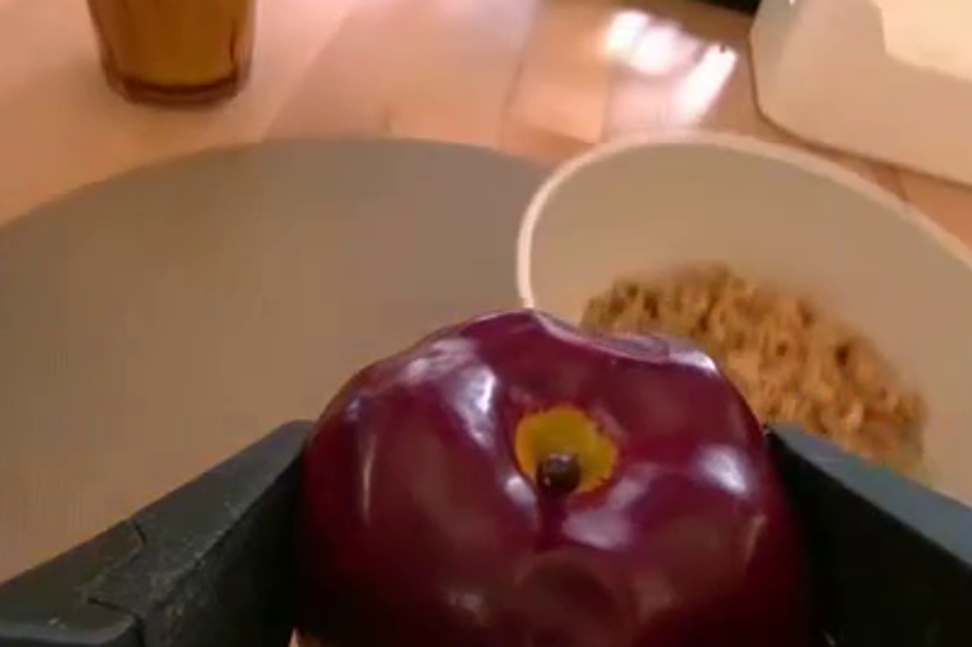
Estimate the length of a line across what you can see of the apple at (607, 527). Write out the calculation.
Real size ≈ 5.5 cm
Endpoints: (299, 527), (796, 527)
Apparent size = 796 − 299 = 497 px
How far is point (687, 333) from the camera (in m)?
0.25
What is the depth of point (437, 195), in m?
0.32
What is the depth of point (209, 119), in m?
0.33
